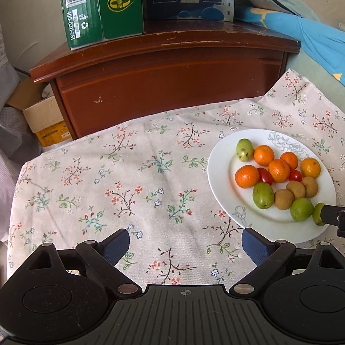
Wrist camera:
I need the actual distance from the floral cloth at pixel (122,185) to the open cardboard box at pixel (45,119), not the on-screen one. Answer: 314mm
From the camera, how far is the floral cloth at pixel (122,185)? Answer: 276mm
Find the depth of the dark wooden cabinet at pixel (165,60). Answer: 286mm
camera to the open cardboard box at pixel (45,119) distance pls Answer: 406mm
